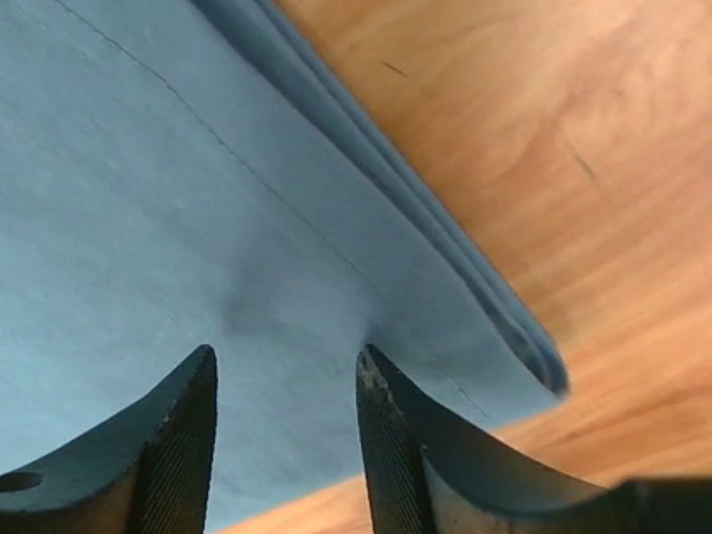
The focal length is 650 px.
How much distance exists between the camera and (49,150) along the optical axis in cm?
13.1

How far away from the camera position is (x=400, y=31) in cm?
11.5

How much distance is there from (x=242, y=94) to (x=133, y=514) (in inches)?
3.11

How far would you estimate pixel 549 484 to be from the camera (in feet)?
0.253

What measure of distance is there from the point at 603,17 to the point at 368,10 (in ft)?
0.127

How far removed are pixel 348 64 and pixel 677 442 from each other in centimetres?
12.5

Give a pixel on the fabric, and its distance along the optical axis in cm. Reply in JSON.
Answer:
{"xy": [15, 180], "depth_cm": 13.6}

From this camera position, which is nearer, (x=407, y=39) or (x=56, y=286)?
(x=407, y=39)

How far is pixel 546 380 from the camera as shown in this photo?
0.504ft

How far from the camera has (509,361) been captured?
150mm

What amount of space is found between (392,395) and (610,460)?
3.55 inches

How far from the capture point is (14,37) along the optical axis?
117 millimetres

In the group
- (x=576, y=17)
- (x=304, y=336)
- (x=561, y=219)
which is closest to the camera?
(x=576, y=17)

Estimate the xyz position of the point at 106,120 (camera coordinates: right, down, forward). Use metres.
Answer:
(-0.050, -0.029, 0.126)

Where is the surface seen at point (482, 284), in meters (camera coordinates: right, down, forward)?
(0.027, 0.004, 0.143)

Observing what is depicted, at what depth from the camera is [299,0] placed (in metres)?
0.113

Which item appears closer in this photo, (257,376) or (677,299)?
(677,299)

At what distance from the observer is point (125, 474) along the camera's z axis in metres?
0.075
